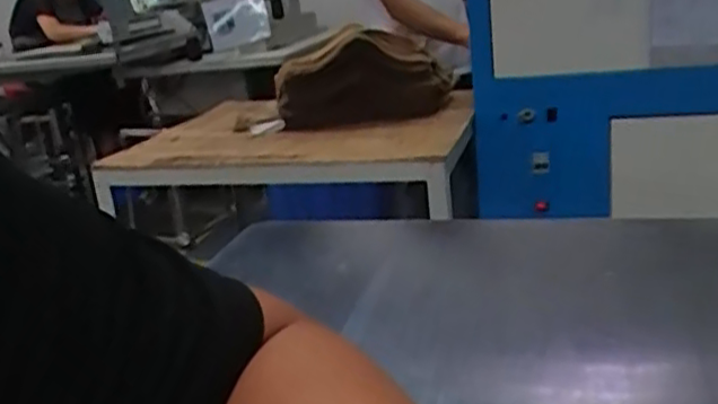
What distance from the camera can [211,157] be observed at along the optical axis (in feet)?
5.429

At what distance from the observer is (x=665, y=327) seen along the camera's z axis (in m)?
0.658

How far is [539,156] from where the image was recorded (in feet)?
5.581

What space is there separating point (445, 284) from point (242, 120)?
114.7cm

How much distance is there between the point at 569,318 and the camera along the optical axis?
2.305 ft

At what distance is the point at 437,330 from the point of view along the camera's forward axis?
77.2 cm

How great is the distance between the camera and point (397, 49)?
1817 millimetres

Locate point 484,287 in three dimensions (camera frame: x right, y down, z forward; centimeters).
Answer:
(12.4, 8.4, 73.6)

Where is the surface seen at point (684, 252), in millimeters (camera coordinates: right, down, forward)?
(254, 39, 586)

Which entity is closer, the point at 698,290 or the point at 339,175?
the point at 698,290

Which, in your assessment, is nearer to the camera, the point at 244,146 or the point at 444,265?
the point at 444,265

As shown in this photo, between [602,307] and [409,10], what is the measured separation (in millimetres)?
1521

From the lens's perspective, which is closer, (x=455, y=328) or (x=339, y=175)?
(x=455, y=328)

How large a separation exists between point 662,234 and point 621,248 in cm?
4.5

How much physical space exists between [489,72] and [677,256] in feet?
3.627

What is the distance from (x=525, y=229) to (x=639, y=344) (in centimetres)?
14.8

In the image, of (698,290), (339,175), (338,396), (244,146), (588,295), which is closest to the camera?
(338,396)

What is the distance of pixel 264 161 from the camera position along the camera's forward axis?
152.3cm

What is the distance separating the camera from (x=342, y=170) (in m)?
1.397

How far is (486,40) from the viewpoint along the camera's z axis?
1.703 meters

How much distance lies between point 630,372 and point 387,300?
0.246 meters

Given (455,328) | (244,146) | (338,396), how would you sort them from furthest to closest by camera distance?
(244,146) → (455,328) → (338,396)

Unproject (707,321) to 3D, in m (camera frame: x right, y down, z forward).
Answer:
(0.289, 0.099, 0.623)
